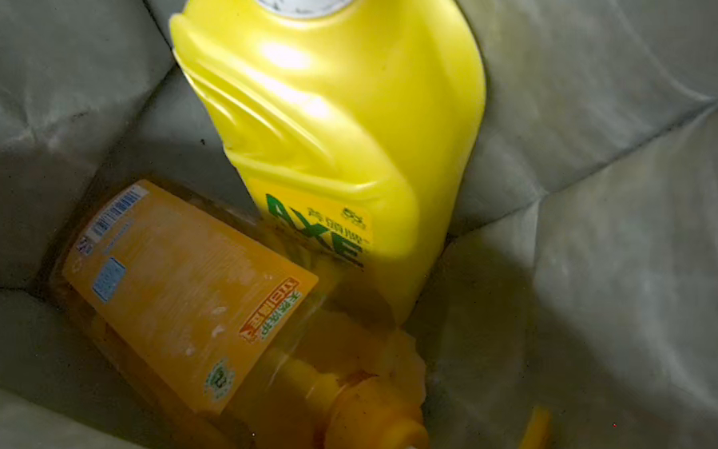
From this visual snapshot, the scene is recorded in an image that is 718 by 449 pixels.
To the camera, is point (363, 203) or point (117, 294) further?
point (117, 294)

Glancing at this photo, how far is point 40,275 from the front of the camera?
0.935 ft

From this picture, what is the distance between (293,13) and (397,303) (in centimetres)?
11.7

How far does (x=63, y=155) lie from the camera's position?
0.272 m

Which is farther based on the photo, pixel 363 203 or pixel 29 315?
pixel 29 315

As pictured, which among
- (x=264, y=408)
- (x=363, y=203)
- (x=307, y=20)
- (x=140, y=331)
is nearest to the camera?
(x=307, y=20)

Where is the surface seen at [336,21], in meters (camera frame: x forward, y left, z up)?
(0.146, 0.005, 0.047)

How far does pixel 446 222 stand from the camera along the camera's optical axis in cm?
21.0

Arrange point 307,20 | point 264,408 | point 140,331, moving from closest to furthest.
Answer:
point 307,20, point 264,408, point 140,331

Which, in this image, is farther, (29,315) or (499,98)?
(29,315)

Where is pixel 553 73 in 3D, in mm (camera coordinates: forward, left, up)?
(151, -54, 37)

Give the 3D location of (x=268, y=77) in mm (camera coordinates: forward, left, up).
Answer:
(152, 23, 35)

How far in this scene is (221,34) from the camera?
0.153m

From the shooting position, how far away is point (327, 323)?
210 mm

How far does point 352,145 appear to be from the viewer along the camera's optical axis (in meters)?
0.157

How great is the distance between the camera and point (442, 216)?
198mm

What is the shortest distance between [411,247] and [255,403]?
0.079m

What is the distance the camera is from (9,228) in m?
0.264

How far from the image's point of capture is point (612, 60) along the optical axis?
0.131 metres

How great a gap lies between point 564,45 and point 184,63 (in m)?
0.104
